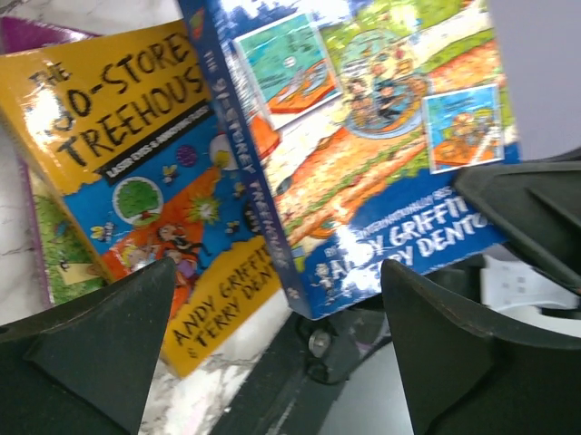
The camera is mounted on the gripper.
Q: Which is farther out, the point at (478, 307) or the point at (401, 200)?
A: The point at (401, 200).
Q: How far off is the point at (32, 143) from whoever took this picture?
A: It's 17.2 cm away.
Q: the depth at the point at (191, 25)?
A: I'd estimate 15.6 cm.
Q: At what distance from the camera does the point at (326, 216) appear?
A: That's 17.0 cm.
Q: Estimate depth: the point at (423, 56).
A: 16.5 cm from the camera.
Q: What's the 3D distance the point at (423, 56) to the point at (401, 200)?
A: Around 6.8 cm, point to point.
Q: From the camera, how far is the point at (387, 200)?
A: 17.5 cm from the camera.
